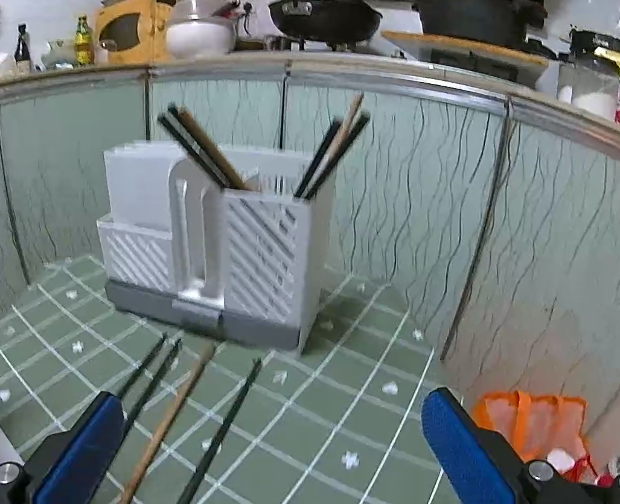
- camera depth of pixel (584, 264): 21 in
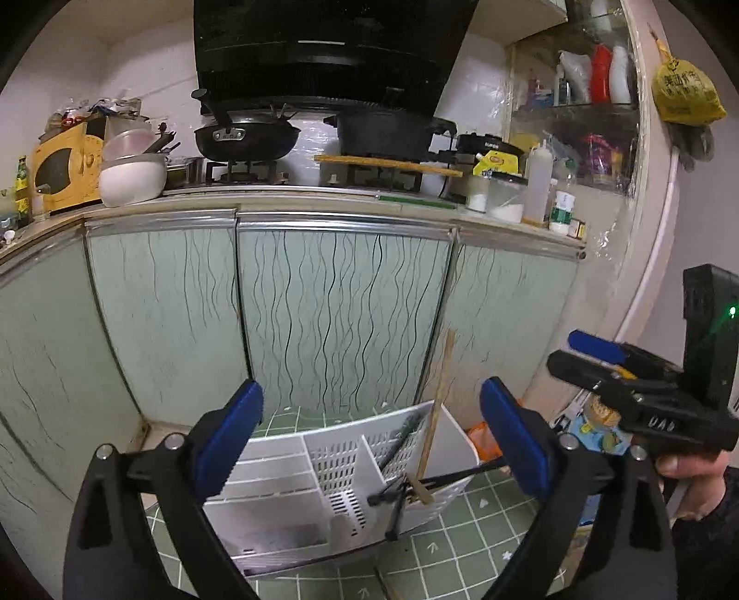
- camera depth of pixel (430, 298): 25 in
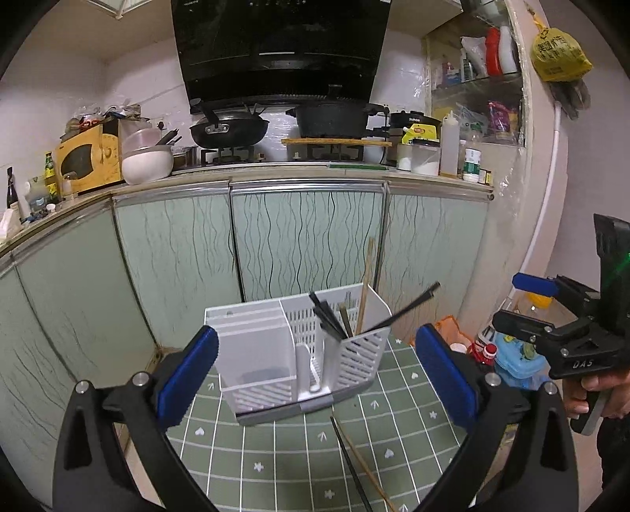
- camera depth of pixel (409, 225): 28 in
